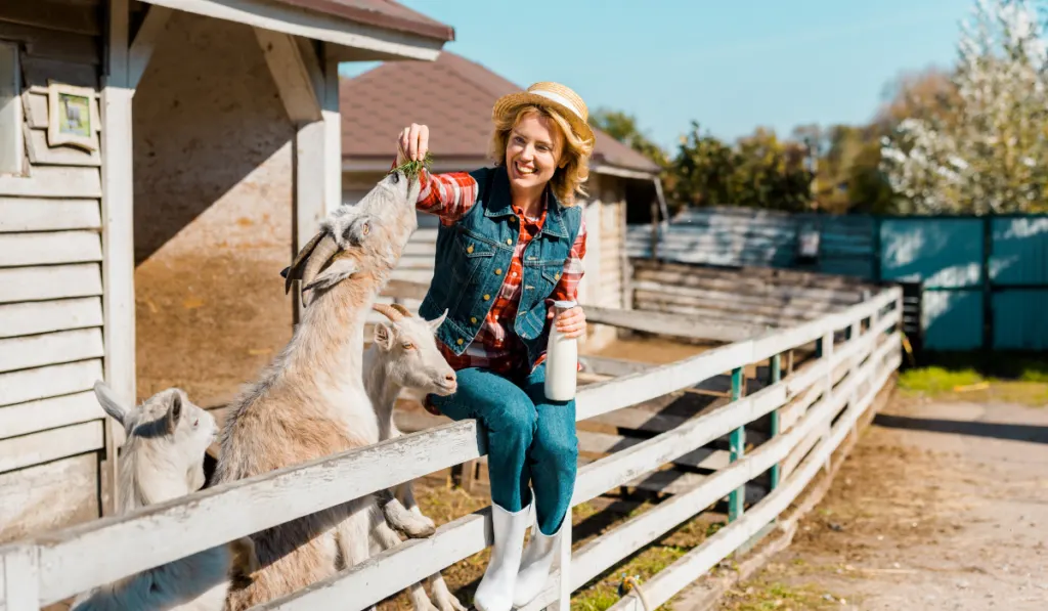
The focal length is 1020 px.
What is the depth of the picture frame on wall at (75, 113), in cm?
566.0
